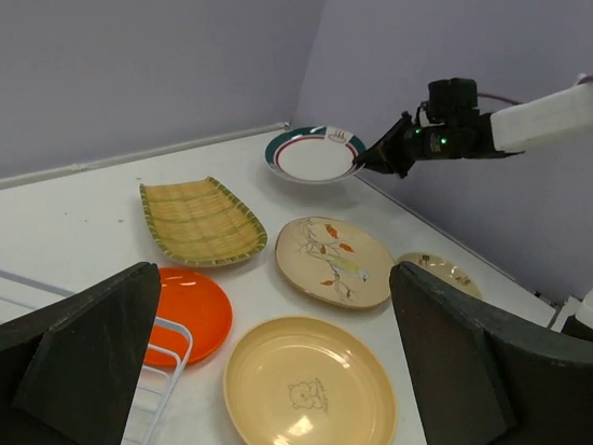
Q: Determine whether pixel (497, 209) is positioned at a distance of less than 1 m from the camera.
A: Yep.
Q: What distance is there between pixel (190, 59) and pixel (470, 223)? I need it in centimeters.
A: It's about 63.3 cm.
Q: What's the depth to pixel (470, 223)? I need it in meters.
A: Maybe 0.859 m.
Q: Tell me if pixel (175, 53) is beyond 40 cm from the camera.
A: Yep.
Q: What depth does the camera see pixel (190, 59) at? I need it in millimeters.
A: 770 mm.
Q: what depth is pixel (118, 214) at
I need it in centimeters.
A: 64.4 cm or so.
